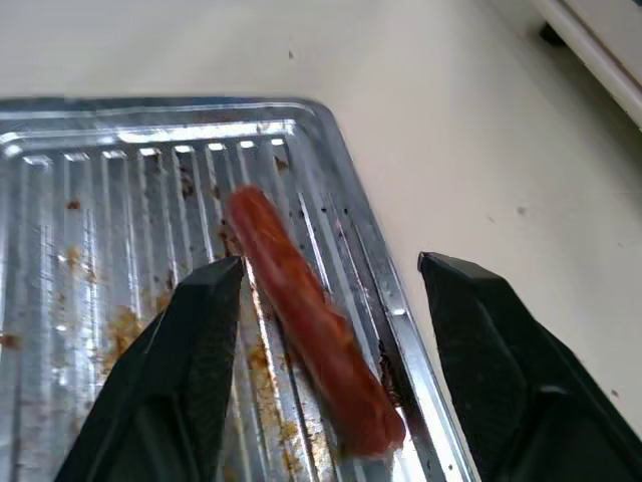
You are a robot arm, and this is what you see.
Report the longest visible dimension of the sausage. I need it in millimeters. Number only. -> 96
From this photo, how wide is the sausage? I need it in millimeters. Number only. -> 17
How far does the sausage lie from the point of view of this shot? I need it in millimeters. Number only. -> 120
